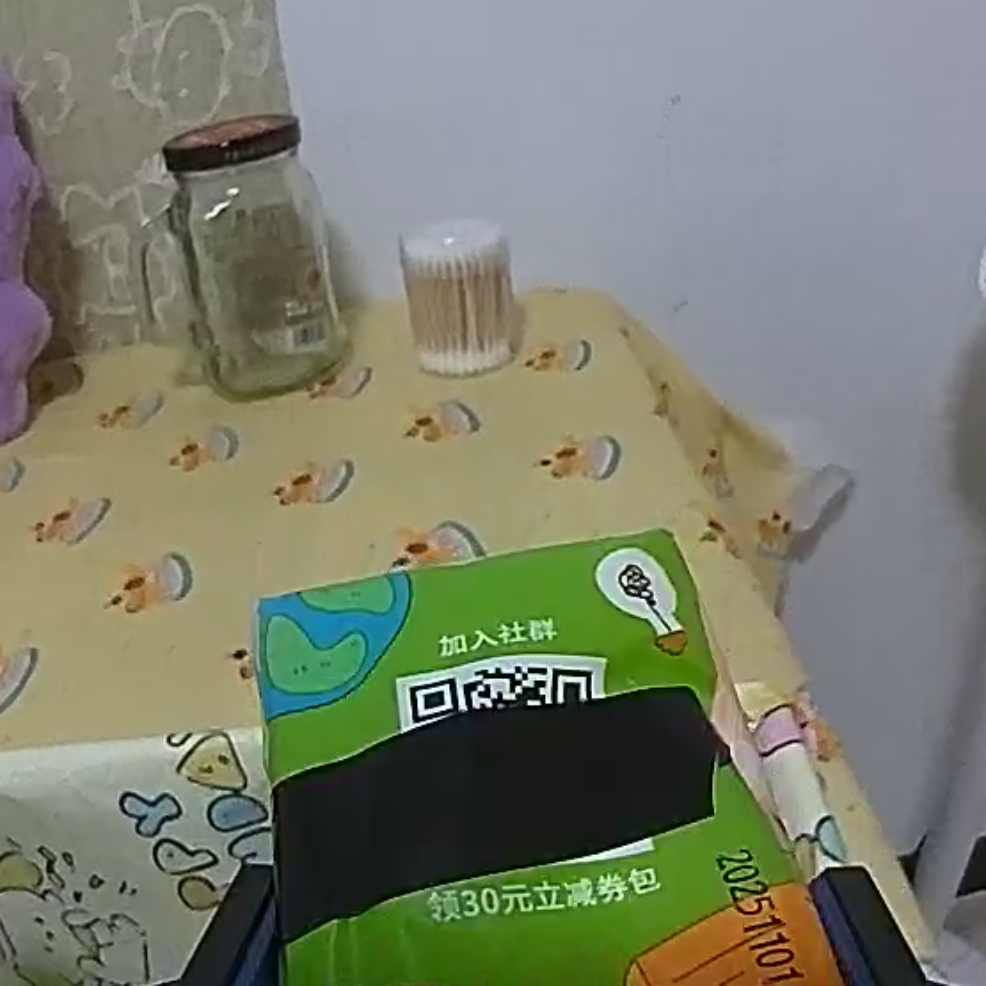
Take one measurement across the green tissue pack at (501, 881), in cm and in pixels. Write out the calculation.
True size ≈ 4.9 cm
Endpoints: (284, 917), (782, 837)
Size in pixels = sqrt((782 - 284)^2 + (917 - 837)^2) = 504 px
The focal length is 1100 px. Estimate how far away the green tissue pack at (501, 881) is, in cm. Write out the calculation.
Distance = focal length * true size / size in pixels = 1100 * 4.9 / 504 = 10.7 cm
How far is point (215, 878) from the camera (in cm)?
20.1
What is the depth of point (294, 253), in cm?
52.1
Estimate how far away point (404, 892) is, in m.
0.100
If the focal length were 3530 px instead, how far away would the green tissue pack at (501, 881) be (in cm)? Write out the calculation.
Distance = focal length * true size / size in pixels = 3530 * 4.9 / 504 = 34.3 cm
